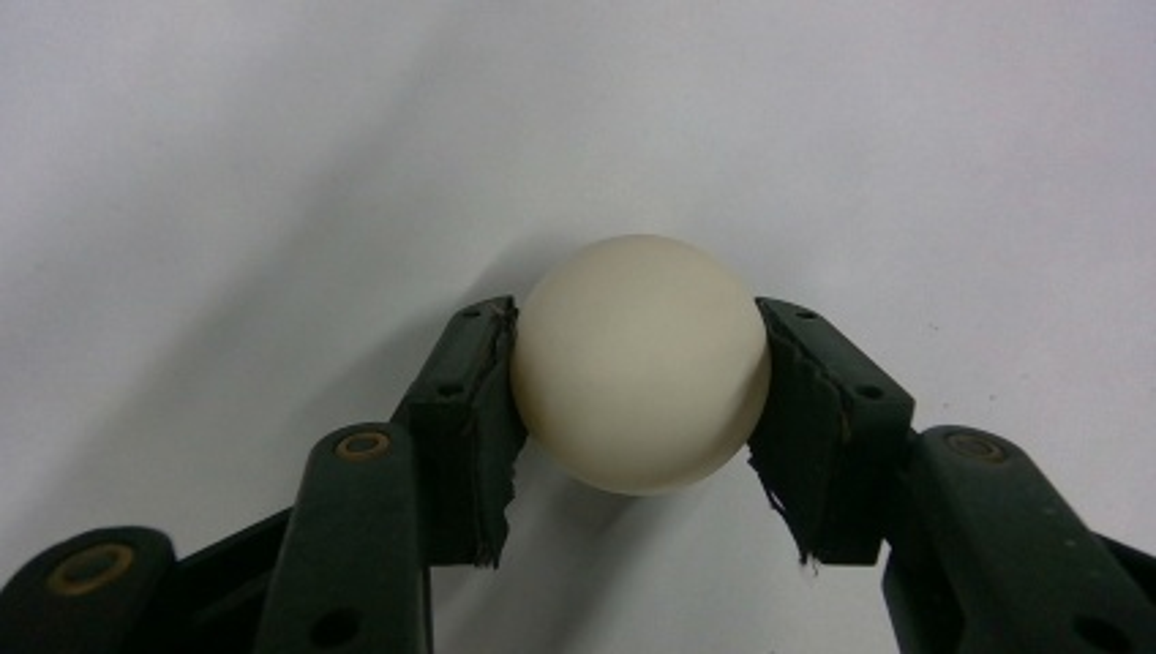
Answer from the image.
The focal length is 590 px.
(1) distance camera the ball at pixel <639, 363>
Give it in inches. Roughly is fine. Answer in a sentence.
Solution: The range from the camera to the ball at pixel <639, 363> is 3 inches.
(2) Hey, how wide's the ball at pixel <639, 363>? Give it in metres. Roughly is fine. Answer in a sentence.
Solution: Measured across, the ball at pixel <639, 363> comes to 0.04 metres.
